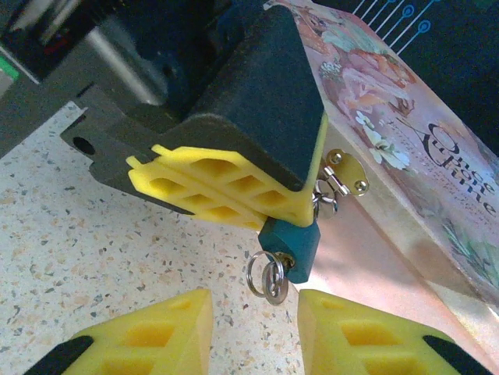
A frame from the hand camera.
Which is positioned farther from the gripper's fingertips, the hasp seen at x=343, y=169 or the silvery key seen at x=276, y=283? the hasp
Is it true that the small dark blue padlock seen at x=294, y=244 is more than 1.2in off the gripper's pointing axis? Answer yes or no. no
